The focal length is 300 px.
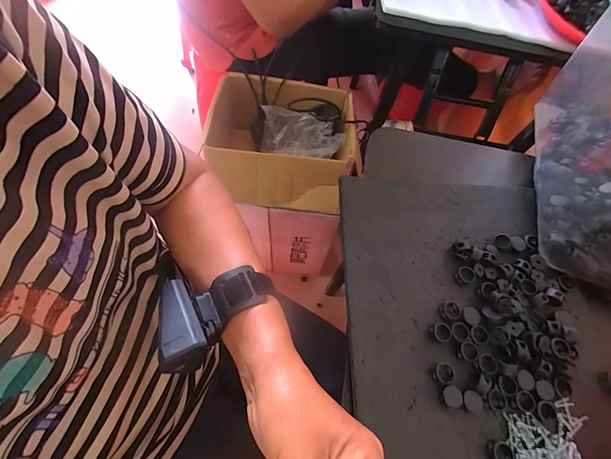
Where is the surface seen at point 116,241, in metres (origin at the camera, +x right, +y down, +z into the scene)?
(-0.146, 0.009, 0.234)

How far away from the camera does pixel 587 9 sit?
0.536 metres

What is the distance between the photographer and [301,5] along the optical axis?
755 mm

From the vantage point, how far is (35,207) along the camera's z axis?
6.88 inches

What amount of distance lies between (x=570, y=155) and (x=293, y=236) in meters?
0.554

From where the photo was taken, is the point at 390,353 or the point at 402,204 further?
the point at 402,204

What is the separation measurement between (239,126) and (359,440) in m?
0.711

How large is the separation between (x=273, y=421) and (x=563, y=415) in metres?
0.260

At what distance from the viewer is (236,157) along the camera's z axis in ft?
1.805

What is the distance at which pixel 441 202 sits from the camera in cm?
35.4

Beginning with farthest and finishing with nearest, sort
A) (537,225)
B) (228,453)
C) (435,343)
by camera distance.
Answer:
(228,453) > (537,225) > (435,343)

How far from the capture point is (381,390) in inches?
10.26

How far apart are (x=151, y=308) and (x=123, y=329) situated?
0.090 ft

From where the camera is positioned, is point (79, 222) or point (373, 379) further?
point (373, 379)

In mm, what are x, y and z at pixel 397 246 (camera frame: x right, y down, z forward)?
(97, 18, 322)

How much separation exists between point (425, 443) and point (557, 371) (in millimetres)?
137

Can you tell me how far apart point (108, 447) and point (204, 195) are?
22.6cm

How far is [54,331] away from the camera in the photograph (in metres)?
0.192

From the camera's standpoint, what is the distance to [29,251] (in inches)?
6.77

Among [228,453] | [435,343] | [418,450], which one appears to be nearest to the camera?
[418,450]

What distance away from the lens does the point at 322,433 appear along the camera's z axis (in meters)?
0.182

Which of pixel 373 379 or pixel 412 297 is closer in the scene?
pixel 373 379

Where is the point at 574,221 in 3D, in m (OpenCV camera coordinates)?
(0.285, -0.008, 0.323)
